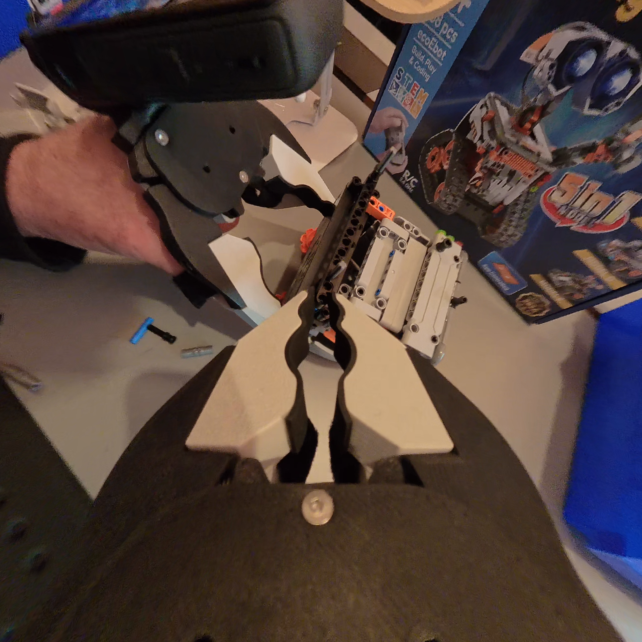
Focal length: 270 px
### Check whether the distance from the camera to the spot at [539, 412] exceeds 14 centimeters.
yes

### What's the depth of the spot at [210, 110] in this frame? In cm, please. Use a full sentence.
The spot at [210, 110] has a depth from the camera of 13.6 centimeters.

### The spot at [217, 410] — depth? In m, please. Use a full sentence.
The distance between the lens and the spot at [217, 410] is 0.071 meters.

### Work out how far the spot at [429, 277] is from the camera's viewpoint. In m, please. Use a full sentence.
The range from the camera to the spot at [429, 277] is 0.181 meters.

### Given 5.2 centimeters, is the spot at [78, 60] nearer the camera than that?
no

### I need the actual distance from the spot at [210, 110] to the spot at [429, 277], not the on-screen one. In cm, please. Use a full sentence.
The direct distance between the spot at [210, 110] and the spot at [429, 277] works out to 15.7 centimeters.

